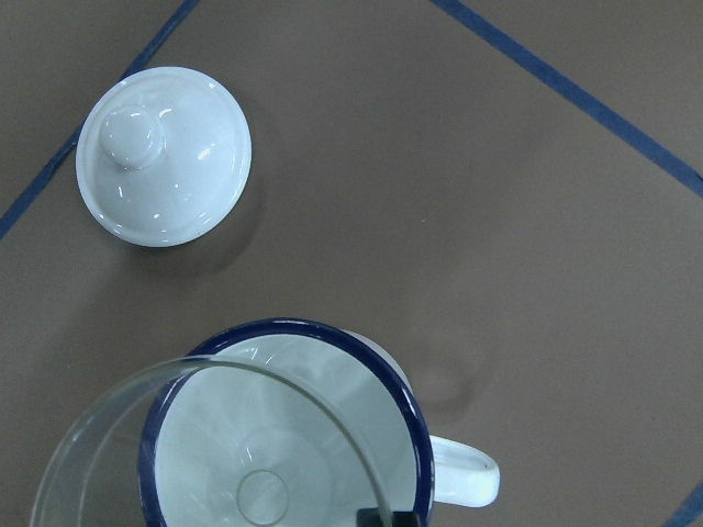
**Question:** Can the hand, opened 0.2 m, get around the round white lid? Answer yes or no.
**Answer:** Yes

